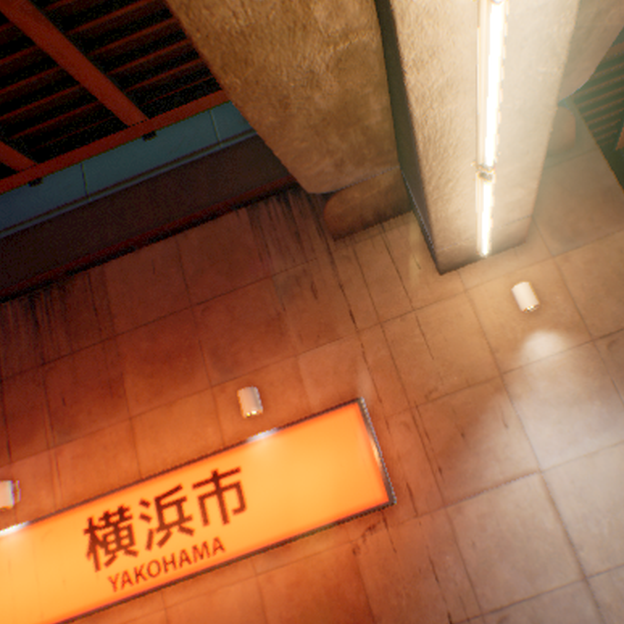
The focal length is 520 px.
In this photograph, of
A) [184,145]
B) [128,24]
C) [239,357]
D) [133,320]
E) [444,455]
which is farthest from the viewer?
[184,145]

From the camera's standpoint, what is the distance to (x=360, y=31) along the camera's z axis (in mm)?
4422

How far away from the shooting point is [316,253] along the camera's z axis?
30.0 feet

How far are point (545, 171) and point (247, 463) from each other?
6.85 metres

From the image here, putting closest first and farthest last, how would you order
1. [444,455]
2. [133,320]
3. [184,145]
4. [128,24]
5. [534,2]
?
[534,2] < [128,24] < [444,455] < [133,320] < [184,145]

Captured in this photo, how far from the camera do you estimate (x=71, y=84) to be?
24.4ft

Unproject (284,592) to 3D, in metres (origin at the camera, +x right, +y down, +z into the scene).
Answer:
(-0.35, 4.15, 7.70)

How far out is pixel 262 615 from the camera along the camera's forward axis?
771 centimetres

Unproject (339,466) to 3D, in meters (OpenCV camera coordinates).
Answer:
(0.46, 2.35, 7.78)

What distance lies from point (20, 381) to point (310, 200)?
6107 mm

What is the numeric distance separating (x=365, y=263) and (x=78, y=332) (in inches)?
211

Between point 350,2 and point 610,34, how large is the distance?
12.3 feet

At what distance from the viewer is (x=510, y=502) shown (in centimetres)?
707

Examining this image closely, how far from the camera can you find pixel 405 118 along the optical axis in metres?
4.98

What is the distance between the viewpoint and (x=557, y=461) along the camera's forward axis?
7014 millimetres

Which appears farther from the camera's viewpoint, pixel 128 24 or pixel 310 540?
pixel 310 540

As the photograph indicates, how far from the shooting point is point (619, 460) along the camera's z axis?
675 centimetres

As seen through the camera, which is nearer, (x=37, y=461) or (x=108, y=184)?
(x=37, y=461)

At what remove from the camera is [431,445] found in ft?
25.0

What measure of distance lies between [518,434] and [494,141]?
4354 millimetres

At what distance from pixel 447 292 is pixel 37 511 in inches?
302

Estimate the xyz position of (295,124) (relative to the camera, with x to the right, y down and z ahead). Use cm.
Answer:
(-13, -199, 565)

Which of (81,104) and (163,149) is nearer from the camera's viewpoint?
(81,104)
